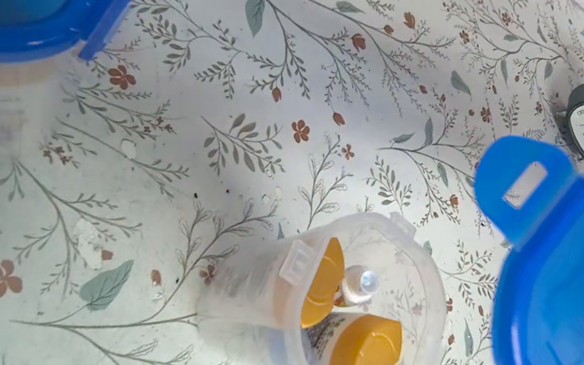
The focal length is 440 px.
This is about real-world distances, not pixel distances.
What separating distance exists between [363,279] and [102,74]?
19.6 cm

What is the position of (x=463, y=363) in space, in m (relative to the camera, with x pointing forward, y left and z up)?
(0.365, -0.150, -0.149)

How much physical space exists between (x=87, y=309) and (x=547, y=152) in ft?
0.780

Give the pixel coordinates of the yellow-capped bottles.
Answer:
(366,356)

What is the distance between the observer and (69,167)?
264 mm

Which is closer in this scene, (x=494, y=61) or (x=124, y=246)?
(x=124, y=246)

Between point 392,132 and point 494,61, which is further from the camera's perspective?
point 494,61

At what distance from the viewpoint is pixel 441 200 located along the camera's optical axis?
0.390 m

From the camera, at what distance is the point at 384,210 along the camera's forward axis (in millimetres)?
359

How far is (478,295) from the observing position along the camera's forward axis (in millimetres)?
390

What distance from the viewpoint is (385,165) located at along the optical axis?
1.208 feet

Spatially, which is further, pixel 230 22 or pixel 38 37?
pixel 230 22

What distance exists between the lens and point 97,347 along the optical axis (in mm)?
251

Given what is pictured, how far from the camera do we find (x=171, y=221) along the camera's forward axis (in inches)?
11.11

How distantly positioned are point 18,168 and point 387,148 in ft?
0.829

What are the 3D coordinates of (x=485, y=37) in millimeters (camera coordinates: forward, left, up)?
(462, -206, 144)

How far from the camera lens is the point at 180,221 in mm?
285

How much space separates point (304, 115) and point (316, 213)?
0.230 ft
